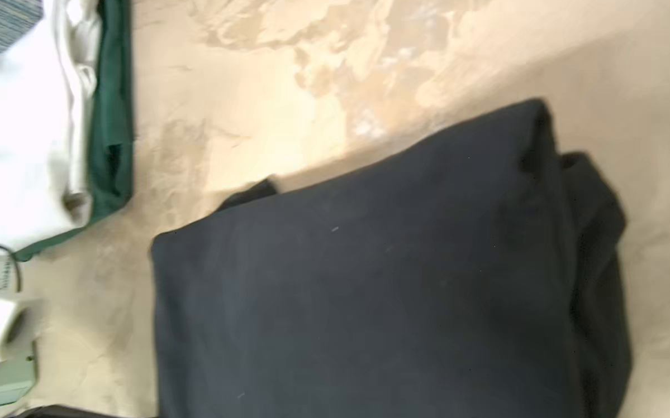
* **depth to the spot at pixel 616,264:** 5 inches.
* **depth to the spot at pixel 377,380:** 6 inches.
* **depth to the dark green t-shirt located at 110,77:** 14 inches.
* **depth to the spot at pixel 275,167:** 10 inches.
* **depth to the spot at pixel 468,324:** 5 inches.
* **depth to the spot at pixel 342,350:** 6 inches.
